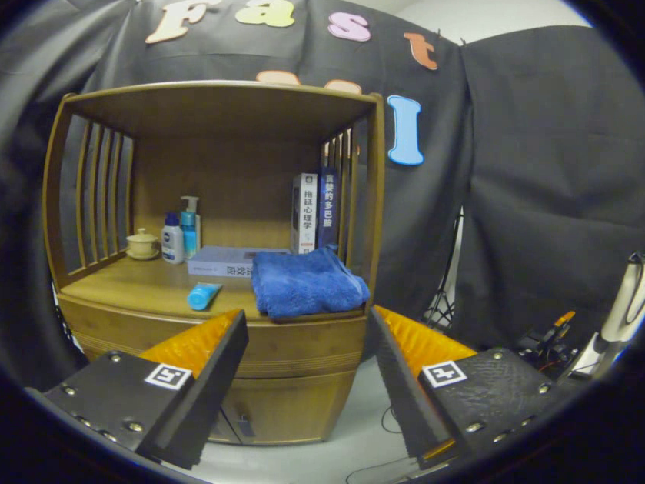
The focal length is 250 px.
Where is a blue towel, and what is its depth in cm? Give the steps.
Position in the image: (307, 285)
Edge pixels: (253, 286), (360, 277)
Span in pixels = sqrt((360 - 253)^2 + (286 - 277)^2) = 107 px
Physical span ≈ 16.2 cm
Distance = focal length * physical span / span in pixels = 250 * 16.2 / 107 = 37.9 cm
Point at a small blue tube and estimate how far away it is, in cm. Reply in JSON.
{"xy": [204, 292], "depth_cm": 34.4}
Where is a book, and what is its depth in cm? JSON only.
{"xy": [303, 185], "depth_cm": 51.8}
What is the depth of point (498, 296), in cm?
78.8
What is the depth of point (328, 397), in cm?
36.9
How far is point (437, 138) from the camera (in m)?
0.879
